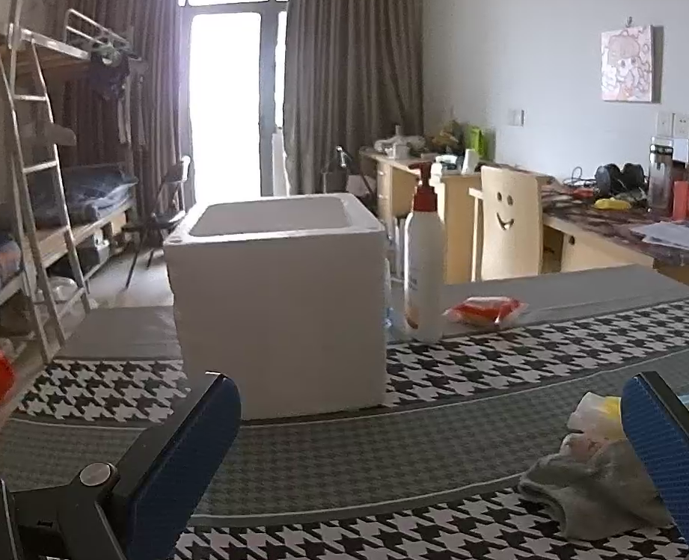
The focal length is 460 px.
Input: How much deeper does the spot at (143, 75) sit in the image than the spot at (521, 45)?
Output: 1.2 m
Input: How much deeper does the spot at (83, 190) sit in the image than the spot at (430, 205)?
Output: 2.5 m
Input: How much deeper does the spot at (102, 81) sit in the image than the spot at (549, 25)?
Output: 0.7 m
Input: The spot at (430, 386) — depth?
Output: 0.4 m
